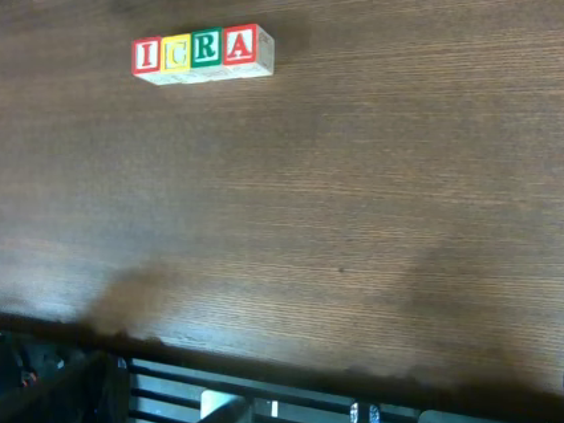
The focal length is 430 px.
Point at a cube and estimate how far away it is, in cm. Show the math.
Location: (248, 43)
Edges: (248, 24), (248, 77)
Span in the image = 77 - 24 = 53 px
True span ≈ 4.0 cm
Depth = focal length × true span / span in the image = 430 × 4.0 / 53 = 32.5 cm
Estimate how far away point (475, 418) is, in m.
0.279
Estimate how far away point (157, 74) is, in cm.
36.7
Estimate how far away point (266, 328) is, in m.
0.359
